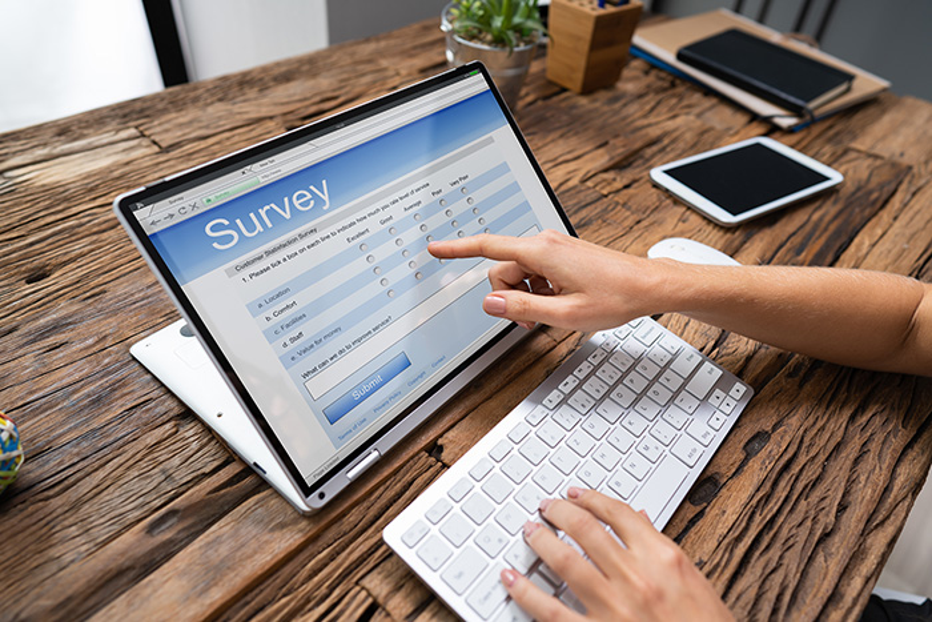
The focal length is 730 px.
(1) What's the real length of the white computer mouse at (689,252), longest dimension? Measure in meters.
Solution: About 0.092 m.
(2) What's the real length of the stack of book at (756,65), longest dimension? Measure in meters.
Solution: About 0.377 m.
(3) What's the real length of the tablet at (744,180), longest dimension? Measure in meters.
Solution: About 0.224 m.
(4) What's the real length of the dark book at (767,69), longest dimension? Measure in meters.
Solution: About 0.249 m.
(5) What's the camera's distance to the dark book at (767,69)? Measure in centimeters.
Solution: About 106.9 cm.
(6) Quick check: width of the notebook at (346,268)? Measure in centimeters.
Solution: About 29.9 cm.
